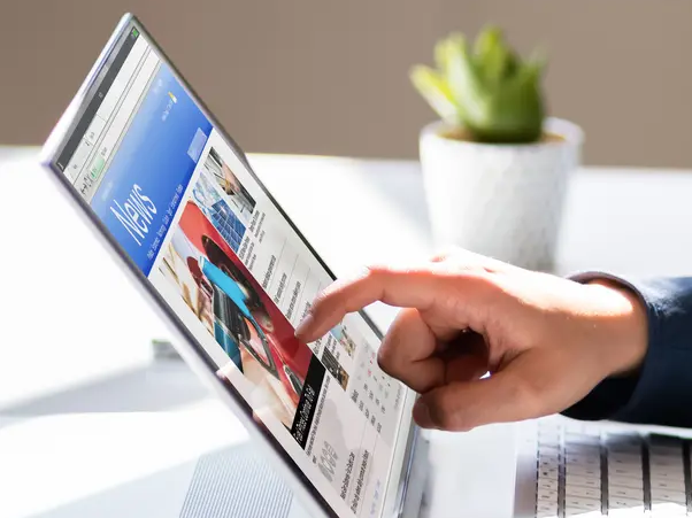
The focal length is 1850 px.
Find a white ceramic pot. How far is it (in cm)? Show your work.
Location: (500, 192)
Edges: (424, 188), (566, 194)
Apparent size = √((566 - 424)² + (194 - 188)²) = 142 px
Physical size ≈ 9.0 cm
Distance = focal length × physical size / apparent size = 1850 × 9.0 / 142 = 117.3 cm
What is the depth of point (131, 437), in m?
0.947
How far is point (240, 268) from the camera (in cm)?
84.3
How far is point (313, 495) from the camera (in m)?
0.759
